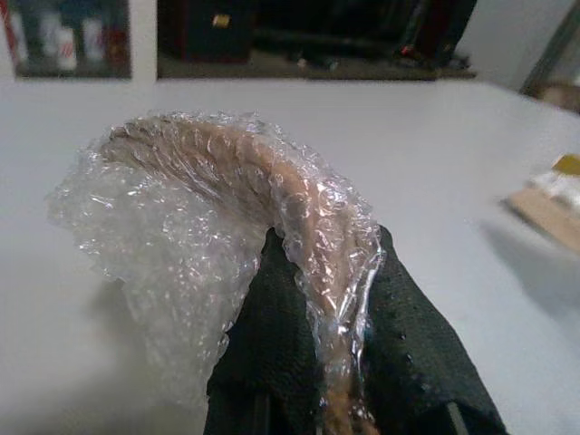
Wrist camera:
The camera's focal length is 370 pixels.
Between pixel (x=277, y=202) and pixel (x=266, y=312), the lens is nearest to pixel (x=266, y=312).
The scene depth at pixel (x=356, y=275) is 6.6 cm.
Of pixel (x=499, y=328) and pixel (x=304, y=224), the one in front from the camera's view is pixel (x=304, y=224).
From where the picture was taken, pixel (x=116, y=319) is about 18.8 cm away.
From the viewpoint of this photo, pixel (x=220, y=177) is 10.3 cm away.
